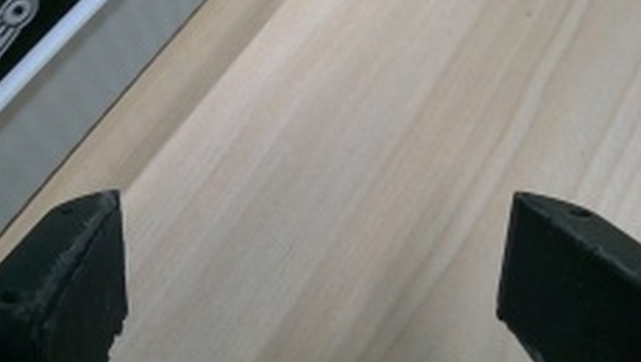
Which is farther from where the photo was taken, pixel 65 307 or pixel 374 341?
pixel 374 341

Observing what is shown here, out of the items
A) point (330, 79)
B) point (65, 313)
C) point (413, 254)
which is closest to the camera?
point (65, 313)

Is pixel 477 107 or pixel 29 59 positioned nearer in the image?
pixel 29 59

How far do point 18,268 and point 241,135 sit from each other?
0.100 meters

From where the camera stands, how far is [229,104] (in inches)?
6.76

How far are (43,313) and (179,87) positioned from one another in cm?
11.8

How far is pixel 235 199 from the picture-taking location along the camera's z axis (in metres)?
0.159

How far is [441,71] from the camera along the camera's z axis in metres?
0.176

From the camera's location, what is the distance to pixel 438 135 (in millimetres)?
167

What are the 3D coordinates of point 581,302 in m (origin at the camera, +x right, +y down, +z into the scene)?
(0.035, 0.016, 0.084)

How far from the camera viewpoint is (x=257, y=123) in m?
0.169

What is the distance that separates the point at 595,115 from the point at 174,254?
0.386 ft

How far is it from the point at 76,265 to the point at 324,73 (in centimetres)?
11.4

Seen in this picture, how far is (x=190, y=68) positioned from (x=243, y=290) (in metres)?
0.070

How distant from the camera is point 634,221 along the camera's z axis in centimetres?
15.7

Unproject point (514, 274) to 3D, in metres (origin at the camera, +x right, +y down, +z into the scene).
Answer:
(0.031, 0.015, 0.101)

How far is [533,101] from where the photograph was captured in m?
0.172

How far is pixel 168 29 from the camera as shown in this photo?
0.175m

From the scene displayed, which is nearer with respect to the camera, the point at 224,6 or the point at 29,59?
the point at 29,59

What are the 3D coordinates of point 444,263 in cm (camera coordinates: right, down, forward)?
(3.0, 2.0, 15.2)

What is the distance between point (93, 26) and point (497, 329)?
0.121m

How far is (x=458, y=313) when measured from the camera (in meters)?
0.146

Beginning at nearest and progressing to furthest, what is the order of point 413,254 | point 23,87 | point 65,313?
1. point 65,313
2. point 23,87
3. point 413,254
